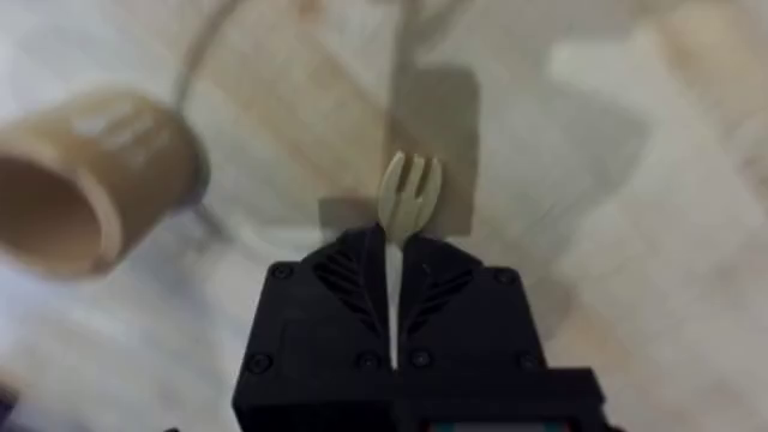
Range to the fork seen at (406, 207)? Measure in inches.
8.0 in
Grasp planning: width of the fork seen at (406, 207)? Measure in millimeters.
26 mm
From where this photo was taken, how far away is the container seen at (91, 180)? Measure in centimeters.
13.4 cm
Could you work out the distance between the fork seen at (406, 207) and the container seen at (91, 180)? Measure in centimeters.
12.1 cm
